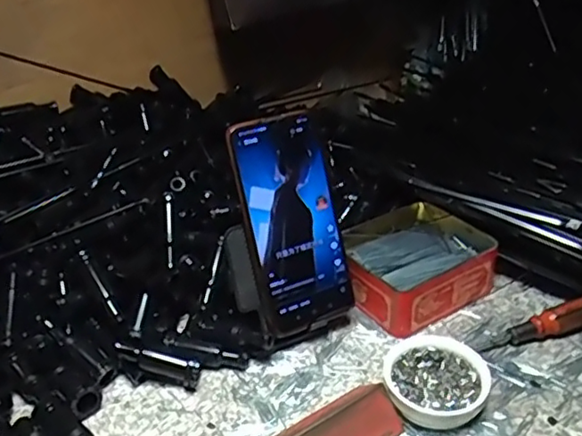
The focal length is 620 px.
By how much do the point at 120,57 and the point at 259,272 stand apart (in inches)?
12.92

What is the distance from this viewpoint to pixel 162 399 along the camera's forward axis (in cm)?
46.2

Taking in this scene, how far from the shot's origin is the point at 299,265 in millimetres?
495

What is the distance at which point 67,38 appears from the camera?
2.084 feet

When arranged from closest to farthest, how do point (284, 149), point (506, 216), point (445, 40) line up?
point (284, 149) → point (506, 216) → point (445, 40)

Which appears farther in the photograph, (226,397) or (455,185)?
(455,185)

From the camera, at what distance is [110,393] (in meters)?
0.470

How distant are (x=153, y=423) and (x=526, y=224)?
341mm

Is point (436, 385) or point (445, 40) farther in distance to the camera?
point (445, 40)

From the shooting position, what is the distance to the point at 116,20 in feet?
2.149

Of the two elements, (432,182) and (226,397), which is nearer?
(226,397)

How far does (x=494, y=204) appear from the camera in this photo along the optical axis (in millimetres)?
549

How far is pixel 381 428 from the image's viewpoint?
0.421m

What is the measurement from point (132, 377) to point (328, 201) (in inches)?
8.07

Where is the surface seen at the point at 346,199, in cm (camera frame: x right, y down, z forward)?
(5.5, -1.9, 61.9)

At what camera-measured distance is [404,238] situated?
1.971 feet

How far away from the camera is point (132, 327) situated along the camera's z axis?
1.588 feet

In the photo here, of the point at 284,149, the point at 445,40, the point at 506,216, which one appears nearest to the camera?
the point at 284,149

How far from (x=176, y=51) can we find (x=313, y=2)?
0.162 metres

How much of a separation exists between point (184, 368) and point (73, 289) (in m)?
0.125

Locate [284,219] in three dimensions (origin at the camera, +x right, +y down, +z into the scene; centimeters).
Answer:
(-0.5, 0.1, 48.7)

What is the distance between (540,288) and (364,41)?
1.249ft

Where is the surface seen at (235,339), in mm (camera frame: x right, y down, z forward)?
(-43, 94, 486)
